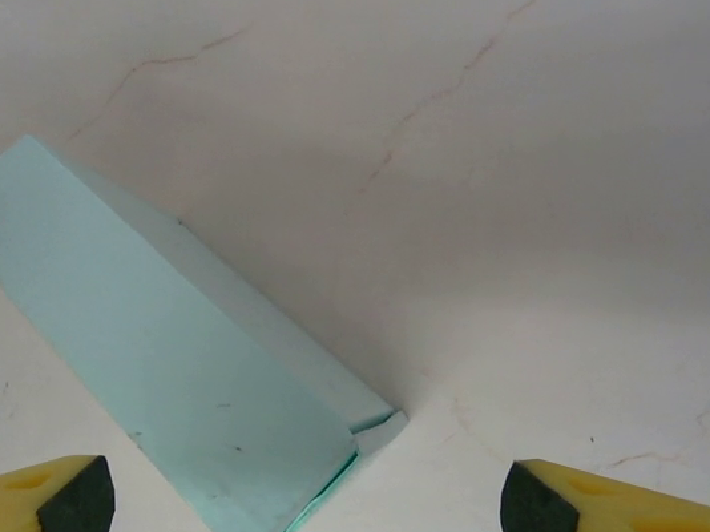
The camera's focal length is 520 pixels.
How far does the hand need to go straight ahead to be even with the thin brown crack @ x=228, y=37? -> 23.7 centimetres.
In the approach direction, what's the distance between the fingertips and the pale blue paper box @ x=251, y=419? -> 3.6 centimetres.
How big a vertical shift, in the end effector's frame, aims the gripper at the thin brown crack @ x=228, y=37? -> Up by 7.1 centimetres.
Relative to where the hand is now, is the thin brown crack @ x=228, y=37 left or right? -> Left.
